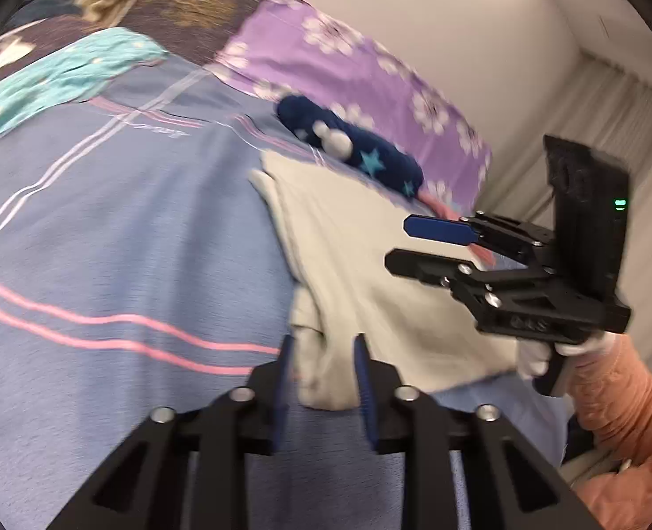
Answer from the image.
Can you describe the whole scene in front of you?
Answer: A cream piece of cloth lies on a blue bed cover with pink and white lines, near a purple floral item and a dark blue item with stars. Black gripper jaws reach in from the bottom edge, and a second black gripper is held on the right by someone in a pinkish-orange sleeve. A pale wall and curtain are in the background.
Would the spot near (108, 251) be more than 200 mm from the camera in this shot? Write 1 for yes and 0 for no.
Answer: 0
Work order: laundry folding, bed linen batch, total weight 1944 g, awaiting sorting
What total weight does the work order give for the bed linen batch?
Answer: 1944 g
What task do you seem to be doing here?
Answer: Folding a piece of cloth
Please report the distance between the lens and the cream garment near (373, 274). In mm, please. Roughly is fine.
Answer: approx. 223 mm
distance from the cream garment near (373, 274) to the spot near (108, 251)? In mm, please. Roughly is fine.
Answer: approx. 193 mm
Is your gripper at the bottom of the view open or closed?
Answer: The gripper is open.
